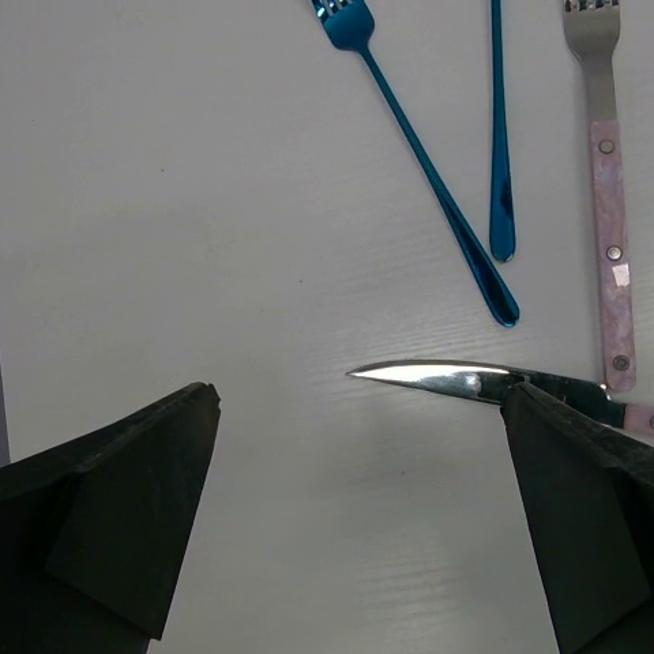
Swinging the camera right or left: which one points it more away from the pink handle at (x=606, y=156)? left
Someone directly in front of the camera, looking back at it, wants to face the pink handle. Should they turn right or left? left
